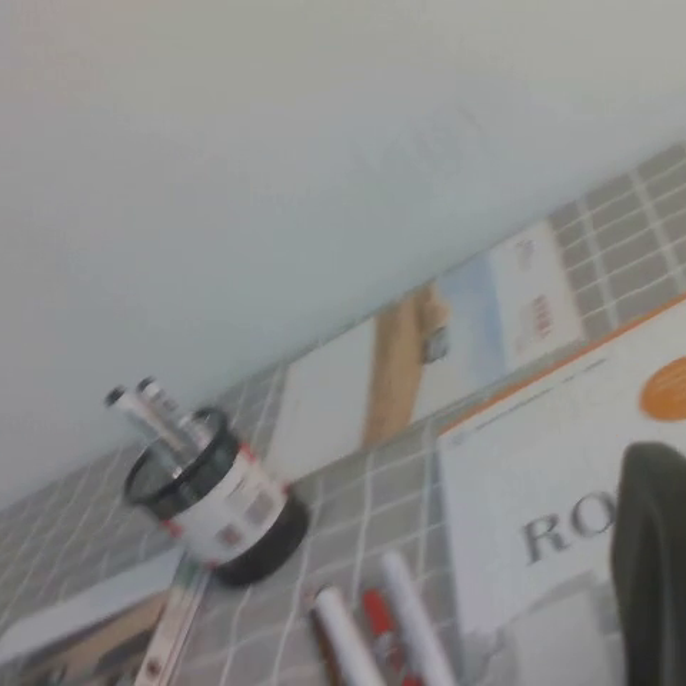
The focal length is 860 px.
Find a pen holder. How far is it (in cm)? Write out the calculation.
Pixel: (216, 500)
Endpoints: (178, 537), (260, 465)
Size in pixels = sqrt((260 - 178)^2 + (537 - 465)^2) = 109 px
True size ≈ 7.1 cm
Distance from the camera = focal length * true size / size in pixels = 860 * 7.1 / 109 = 56.0 cm
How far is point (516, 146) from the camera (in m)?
0.74
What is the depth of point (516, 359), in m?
0.61
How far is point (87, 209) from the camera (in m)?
0.82
